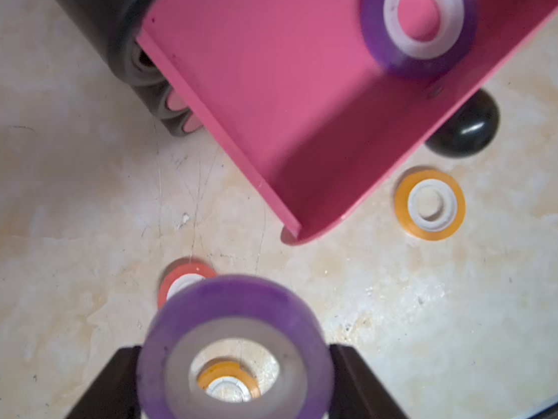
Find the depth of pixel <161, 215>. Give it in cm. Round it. 27cm.
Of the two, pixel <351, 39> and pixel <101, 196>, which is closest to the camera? Pixel <351, 39>.
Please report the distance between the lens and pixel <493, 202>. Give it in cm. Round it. 31cm.
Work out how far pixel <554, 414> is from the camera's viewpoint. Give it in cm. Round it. 32cm.
